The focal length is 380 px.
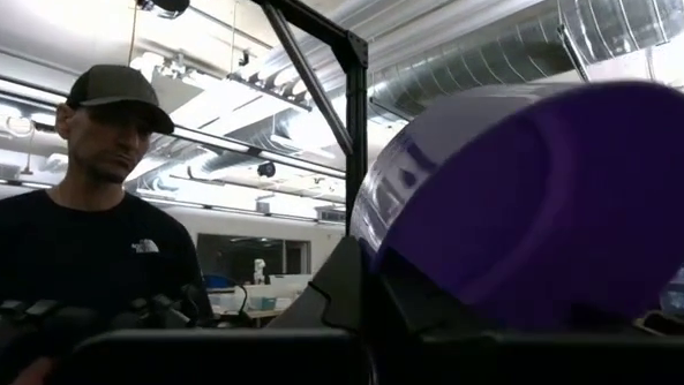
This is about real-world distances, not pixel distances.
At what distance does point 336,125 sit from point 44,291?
579mm

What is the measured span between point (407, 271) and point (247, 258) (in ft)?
16.218

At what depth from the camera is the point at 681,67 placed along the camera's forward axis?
2257 millimetres

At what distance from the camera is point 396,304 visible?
0.069 meters

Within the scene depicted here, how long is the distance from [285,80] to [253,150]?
0.765 meters

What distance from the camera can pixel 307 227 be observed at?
5112 millimetres

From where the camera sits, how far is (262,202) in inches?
194.53

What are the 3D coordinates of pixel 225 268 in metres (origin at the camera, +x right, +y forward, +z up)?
(-1.474, 4.687, -0.952)

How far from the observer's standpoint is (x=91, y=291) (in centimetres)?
64.0

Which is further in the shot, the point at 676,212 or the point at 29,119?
the point at 29,119

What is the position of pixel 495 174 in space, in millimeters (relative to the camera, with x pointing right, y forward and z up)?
(61, 151, 7)

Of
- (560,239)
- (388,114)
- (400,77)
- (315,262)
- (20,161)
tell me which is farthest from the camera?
(315,262)

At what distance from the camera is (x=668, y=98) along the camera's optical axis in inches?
4.73

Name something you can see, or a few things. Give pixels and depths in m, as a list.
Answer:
- bowl [539, 205]: 0.158 m
- person [90, 218]: 0.686 m

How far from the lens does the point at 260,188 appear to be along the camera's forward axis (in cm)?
497.6

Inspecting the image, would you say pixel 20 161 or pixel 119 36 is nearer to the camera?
pixel 119 36

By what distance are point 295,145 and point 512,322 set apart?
3.576 meters

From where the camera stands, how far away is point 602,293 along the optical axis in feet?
0.503
